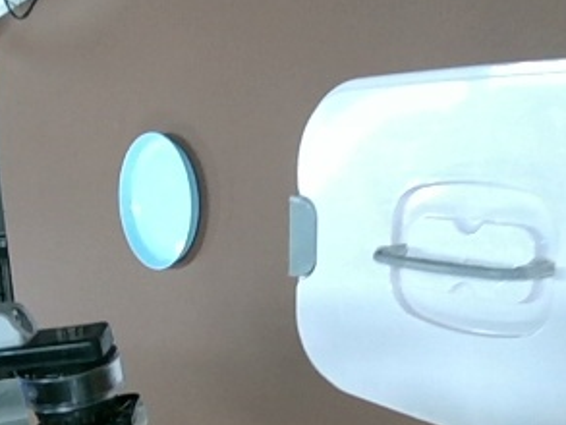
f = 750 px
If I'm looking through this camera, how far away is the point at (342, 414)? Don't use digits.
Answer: seventy-nine centimetres
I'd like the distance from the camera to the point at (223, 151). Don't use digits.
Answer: ninety-three centimetres
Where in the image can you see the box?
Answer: (534, 261)
